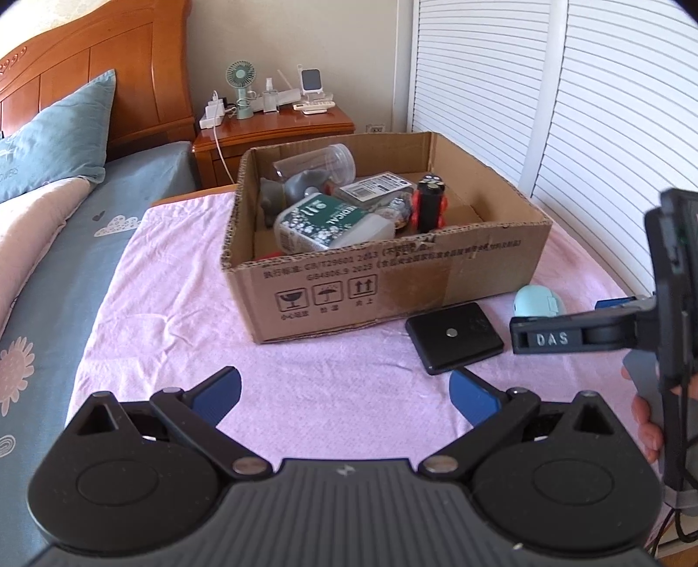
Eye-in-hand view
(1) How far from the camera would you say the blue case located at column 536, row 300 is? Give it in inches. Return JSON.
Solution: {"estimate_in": 9.5}
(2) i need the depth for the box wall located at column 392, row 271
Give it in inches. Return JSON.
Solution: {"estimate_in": 8.5}
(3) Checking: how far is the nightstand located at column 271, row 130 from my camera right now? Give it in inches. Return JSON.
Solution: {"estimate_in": 32.2}
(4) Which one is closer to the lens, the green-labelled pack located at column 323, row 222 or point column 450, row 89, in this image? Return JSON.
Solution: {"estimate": "green-labelled pack located at column 323, row 222"}
